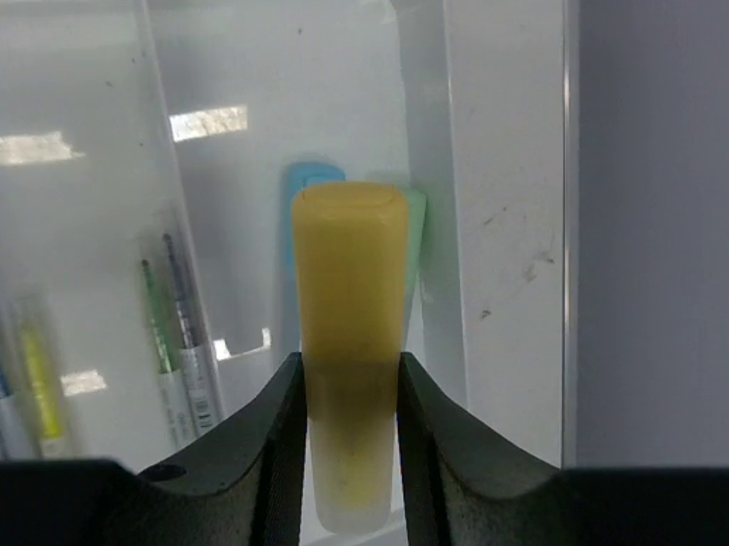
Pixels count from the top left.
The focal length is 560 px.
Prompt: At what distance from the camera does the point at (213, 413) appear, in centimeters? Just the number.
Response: 23.2

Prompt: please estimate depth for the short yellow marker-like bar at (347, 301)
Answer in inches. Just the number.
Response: 4.7

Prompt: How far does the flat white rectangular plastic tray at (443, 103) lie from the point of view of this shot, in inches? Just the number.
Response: 8.7

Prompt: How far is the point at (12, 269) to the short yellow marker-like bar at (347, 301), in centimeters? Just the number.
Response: 14.0

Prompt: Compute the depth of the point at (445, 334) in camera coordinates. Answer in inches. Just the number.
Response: 10.0

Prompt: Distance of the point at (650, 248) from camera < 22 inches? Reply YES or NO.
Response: YES.

